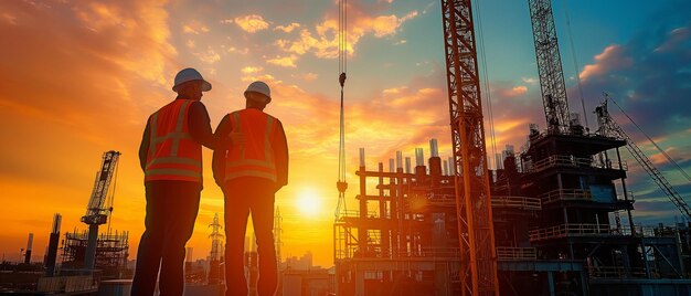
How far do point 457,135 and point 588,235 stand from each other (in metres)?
16.3

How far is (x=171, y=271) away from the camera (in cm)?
398

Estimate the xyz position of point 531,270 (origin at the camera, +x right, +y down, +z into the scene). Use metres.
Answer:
(14.72, 9.65, 33.03)

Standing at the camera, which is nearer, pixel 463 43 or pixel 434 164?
pixel 463 43

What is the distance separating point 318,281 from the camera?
201 feet

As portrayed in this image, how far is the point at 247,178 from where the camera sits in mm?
4438

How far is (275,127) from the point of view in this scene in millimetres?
4758

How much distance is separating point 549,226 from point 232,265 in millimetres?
44674

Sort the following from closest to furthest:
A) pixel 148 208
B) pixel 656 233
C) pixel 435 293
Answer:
pixel 148 208
pixel 435 293
pixel 656 233

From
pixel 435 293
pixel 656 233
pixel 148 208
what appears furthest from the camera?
pixel 656 233

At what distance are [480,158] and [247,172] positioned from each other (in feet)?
107

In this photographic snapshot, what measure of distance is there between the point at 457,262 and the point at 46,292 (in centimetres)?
3220

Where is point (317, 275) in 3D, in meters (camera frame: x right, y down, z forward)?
(-4.23, 19.18, 62.81)

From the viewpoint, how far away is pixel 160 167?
3941 mm

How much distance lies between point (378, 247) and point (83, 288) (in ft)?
93.7

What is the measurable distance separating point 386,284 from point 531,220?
56.4 feet

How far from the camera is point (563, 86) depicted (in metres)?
56.1

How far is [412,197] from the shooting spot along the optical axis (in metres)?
41.7

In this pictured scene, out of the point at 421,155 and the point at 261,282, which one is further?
the point at 421,155

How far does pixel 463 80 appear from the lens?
3519 cm

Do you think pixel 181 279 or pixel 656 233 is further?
pixel 656 233

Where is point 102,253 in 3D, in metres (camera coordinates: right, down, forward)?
(-39.31, 17.03, 67.44)

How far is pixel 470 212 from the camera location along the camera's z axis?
3303 cm
